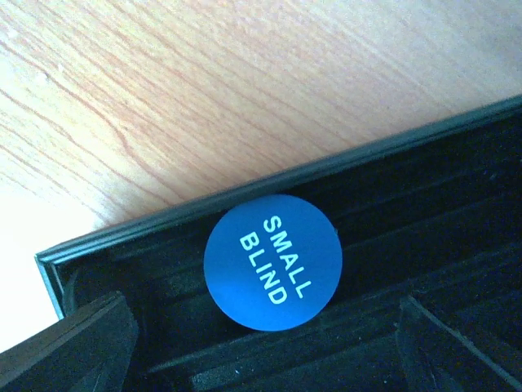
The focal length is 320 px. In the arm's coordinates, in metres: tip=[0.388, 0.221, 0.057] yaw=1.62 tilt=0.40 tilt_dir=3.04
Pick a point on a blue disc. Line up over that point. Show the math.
Blue disc: pixel (272, 261)
Spot straight below the gripper: (262, 291)
Gap right in the image ≈ 0.004 m
Gap up in the image ≈ 0.011 m
Image right, in the arm's axes = (cos(yaw), sin(yaw)) = (cos(1.62), sin(1.62)) = (-0.049, 0.999)
Image up, in the arm's axes = (-sin(yaw), cos(yaw)) = (-0.999, -0.049)
Move = gap right × image right + gap up × image up = 0.004 × (-0.049, 0.999) + 0.011 × (-0.999, -0.049) = (-0.011, 0.003) m
New position = tip + move = (0.388, 0.221) + (-0.011, 0.003) = (0.377, 0.224) m
Length of the move = √((-0.011)² + 0.003²) = 0.011 m
Lined up already (within 0.02 m)? 0.011 < 0.02, so yes
